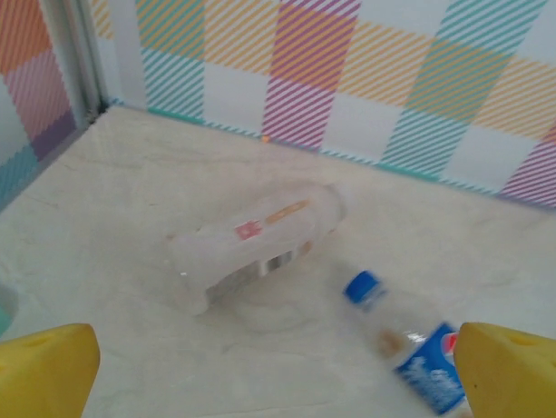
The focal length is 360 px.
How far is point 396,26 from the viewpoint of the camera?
1.276ft

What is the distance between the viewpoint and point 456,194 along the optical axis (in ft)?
1.543

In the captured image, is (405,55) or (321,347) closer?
(321,347)

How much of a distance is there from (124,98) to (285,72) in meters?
0.246

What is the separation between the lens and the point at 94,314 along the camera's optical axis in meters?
0.291

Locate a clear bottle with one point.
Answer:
(251,248)

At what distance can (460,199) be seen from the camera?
465mm

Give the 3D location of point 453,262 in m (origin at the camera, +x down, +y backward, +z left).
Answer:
(0.058, -0.390, -0.191)

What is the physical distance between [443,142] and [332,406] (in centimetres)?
35.9

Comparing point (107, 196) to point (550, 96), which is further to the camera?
point (550, 96)

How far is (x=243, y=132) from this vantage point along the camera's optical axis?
519 mm

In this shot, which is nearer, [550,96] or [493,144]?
[550,96]

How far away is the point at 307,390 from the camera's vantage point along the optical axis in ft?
0.907

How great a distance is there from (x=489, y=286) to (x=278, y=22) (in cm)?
37.2

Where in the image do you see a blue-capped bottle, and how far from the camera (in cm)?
(413,342), 26.6 cm

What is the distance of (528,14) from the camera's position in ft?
1.176

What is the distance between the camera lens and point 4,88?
0.384 meters

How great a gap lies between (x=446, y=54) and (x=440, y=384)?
34.1 centimetres

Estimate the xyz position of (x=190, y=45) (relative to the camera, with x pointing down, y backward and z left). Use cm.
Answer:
(-20.7, -44.7, 11.0)
